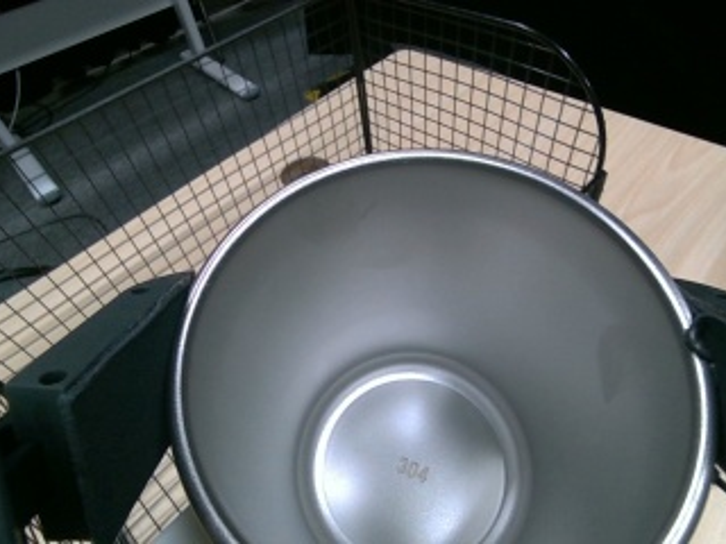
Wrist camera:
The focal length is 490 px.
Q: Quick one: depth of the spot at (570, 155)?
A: approx. 0.45 meters
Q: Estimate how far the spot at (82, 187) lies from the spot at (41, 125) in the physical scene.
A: approx. 0.49 meters
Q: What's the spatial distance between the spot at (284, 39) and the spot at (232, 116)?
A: approx. 0.59 meters
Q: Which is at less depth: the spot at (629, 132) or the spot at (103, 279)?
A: the spot at (103, 279)
